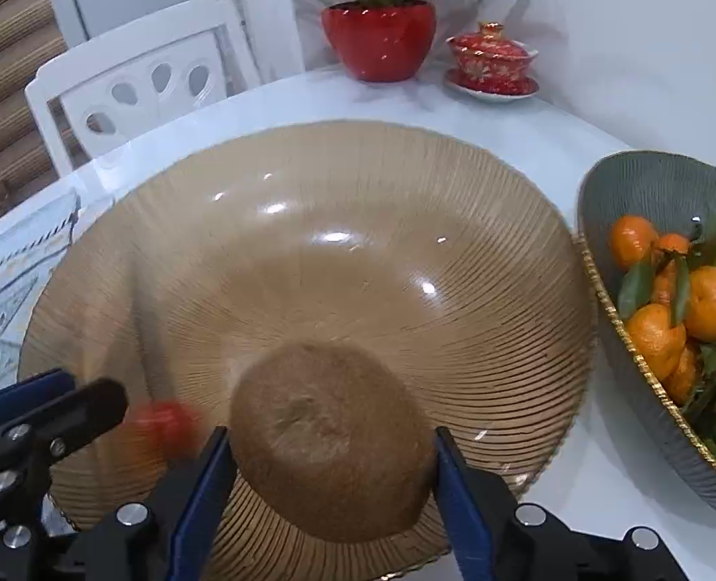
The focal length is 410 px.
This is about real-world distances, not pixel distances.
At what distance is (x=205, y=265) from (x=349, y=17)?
39.0 cm

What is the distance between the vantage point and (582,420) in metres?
0.18

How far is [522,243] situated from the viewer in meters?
0.20

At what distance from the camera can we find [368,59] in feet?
1.61

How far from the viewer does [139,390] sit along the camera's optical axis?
0.20m

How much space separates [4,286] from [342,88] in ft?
1.55

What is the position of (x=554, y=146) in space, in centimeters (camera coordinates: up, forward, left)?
(15.3, 37.7, -20.4)

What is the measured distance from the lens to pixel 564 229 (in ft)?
0.56

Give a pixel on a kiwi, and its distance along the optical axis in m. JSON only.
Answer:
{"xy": [328, 440], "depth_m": 0.085}

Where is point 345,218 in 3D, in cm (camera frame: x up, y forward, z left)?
(4.6, 26.3, 0.8)

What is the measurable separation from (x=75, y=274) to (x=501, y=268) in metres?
0.24

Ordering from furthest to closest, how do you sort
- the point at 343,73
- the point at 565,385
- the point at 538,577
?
the point at 343,73 → the point at 565,385 → the point at 538,577

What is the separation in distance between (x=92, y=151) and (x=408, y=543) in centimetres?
68.8

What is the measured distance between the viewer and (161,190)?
242mm

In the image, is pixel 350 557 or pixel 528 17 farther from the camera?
pixel 528 17

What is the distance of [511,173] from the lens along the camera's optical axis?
20.3 cm

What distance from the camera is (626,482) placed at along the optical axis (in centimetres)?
15.6

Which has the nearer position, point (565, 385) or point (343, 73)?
point (565, 385)
